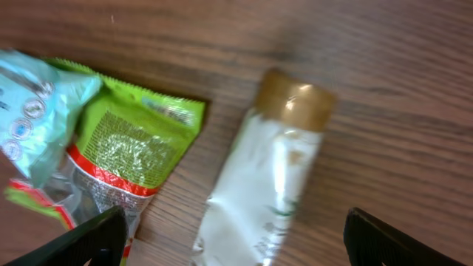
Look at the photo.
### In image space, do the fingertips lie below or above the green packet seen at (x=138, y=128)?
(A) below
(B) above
A

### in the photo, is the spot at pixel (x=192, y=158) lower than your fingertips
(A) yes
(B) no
B

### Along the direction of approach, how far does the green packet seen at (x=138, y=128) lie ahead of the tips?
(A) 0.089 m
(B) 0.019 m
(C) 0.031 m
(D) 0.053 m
A

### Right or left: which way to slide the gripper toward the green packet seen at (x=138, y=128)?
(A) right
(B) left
B

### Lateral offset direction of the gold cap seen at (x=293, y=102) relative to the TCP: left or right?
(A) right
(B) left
A

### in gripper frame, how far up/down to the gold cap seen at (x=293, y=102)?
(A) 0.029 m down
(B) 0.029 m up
B

